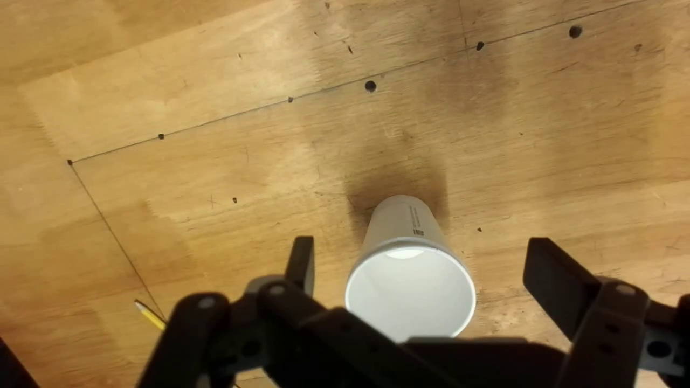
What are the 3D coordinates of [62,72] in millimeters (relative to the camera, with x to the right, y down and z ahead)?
(-249, -109, 347)

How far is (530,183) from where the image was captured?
35.0 centimetres

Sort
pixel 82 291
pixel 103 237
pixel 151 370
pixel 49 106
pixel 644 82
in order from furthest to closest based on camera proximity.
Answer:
pixel 82 291, pixel 103 237, pixel 49 106, pixel 644 82, pixel 151 370

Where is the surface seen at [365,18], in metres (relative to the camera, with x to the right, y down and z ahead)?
(0.014, -0.139, 0.308)

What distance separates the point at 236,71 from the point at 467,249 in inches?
10.45

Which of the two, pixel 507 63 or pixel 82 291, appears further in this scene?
pixel 82 291

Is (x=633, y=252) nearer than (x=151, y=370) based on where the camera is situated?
No

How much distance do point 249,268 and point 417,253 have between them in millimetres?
175

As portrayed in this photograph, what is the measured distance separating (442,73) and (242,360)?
0.899 feet

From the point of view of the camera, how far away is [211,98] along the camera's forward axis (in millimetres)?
344

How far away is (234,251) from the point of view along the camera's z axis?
1.335 ft

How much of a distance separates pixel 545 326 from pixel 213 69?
1.339 feet

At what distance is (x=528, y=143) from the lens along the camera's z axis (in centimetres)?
33.6

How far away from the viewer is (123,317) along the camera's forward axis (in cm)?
45.9

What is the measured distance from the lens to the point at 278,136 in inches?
13.89

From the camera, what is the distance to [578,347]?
84 millimetres

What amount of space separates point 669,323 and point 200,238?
38.0cm

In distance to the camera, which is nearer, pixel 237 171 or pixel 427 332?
pixel 427 332

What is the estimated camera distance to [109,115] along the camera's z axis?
0.359 metres

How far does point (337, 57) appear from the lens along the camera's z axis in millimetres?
321

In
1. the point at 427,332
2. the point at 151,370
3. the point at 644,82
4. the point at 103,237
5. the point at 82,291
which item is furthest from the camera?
the point at 82,291

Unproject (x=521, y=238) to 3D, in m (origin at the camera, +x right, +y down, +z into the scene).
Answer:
(0.164, 0.040, 0.372)

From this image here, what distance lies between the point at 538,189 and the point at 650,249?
123mm
